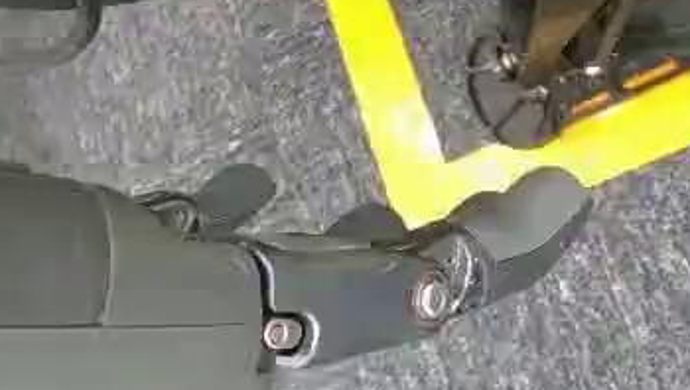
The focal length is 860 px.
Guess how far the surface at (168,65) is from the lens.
0.805 m, roughly.
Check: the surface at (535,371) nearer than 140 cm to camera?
yes
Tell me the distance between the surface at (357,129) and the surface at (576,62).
Straight line: 0.204 m.
